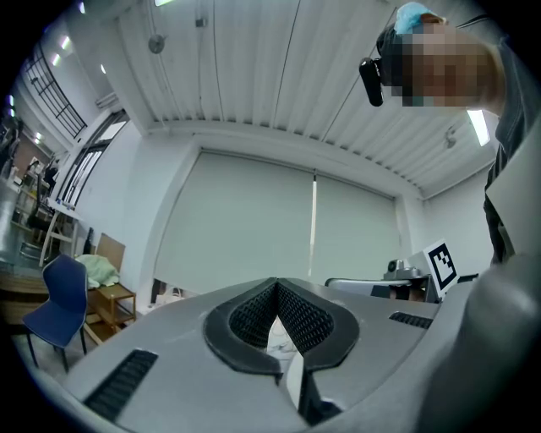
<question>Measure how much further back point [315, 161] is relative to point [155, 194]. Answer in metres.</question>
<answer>By about 0.52 m.</answer>
